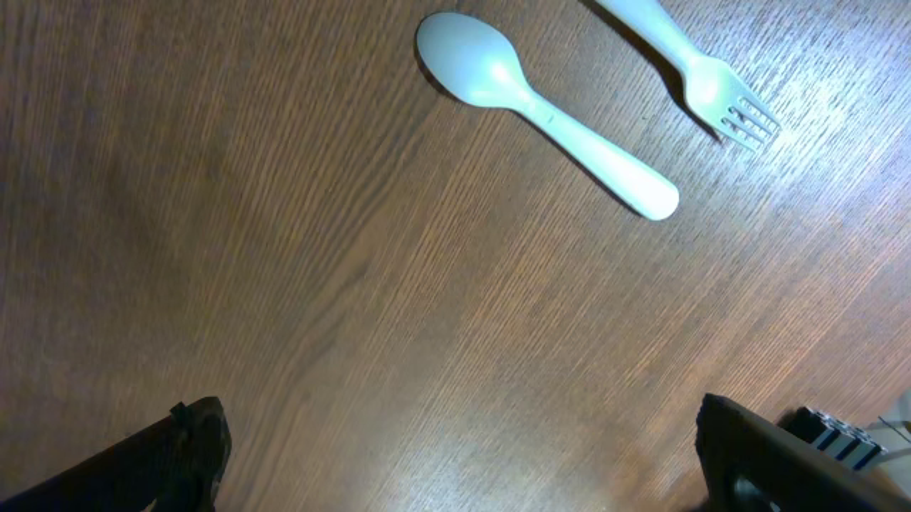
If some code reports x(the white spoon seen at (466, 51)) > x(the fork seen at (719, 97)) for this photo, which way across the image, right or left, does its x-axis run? left
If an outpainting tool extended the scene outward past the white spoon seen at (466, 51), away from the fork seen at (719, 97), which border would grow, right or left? left
